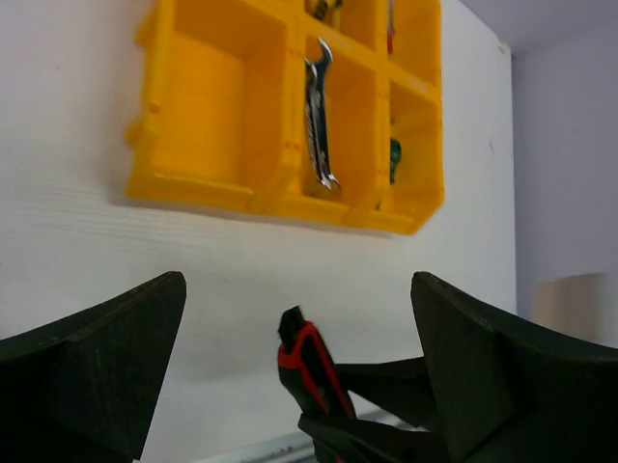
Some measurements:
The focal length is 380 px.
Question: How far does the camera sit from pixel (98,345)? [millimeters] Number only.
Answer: 90

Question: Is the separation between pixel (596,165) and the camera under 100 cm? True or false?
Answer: true

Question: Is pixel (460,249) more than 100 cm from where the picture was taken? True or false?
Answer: false

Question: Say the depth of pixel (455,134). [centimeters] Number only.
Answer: 65.3

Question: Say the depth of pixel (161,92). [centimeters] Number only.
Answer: 26.1

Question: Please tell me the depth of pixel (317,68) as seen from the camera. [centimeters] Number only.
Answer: 36.5

